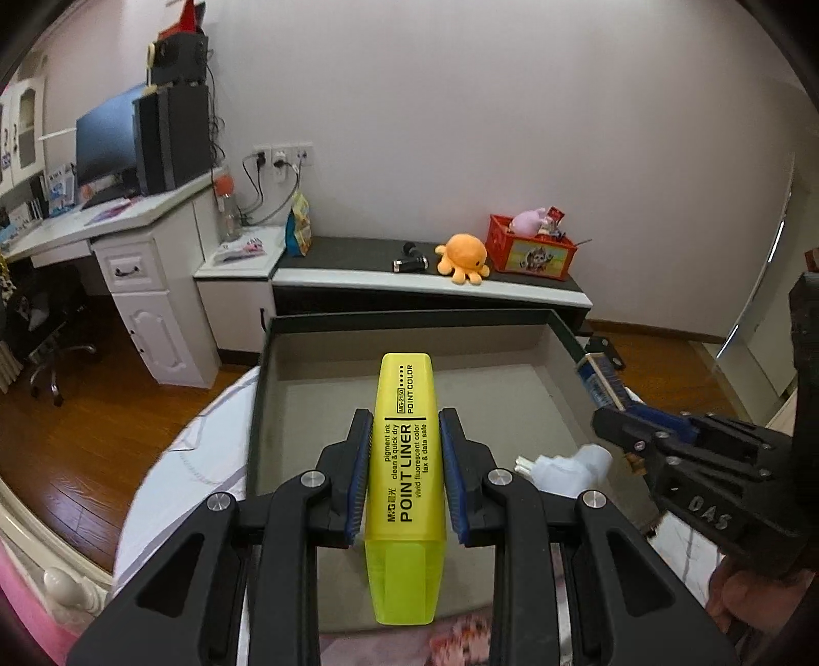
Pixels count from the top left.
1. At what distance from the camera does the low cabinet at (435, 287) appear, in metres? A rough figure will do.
1.01 m from the camera.
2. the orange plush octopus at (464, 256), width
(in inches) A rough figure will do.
Best guess: 7 in.
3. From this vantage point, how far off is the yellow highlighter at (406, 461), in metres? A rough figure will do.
I'd say 0.09 m.
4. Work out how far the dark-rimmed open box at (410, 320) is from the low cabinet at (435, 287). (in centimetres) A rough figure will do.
Around 75 cm.
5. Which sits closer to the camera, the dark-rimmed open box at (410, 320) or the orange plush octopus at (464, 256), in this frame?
The dark-rimmed open box is the nearer one.
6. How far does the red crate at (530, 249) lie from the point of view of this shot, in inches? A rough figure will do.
Approximately 43 in.
